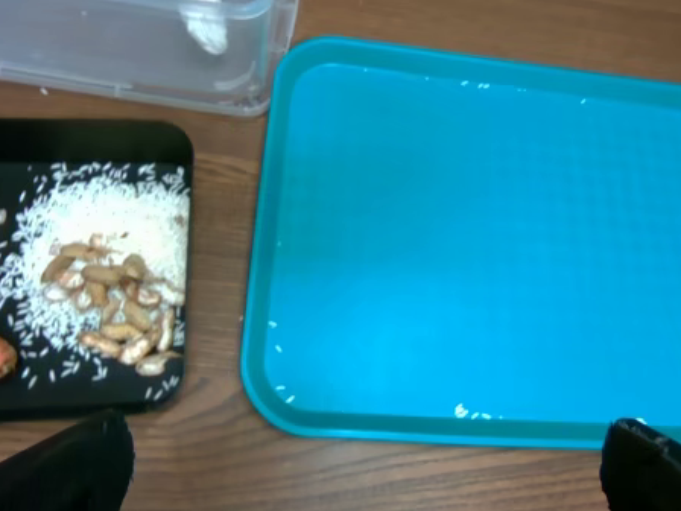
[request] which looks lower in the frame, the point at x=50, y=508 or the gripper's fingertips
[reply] The point at x=50, y=508
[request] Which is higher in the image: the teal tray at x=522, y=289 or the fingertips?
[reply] The teal tray at x=522, y=289
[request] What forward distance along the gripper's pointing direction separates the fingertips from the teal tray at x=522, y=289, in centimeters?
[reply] 25 centimeters
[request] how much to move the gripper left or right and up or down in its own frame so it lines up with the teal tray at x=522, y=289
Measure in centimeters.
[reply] Right: 11 centimeters; down: 11 centimeters
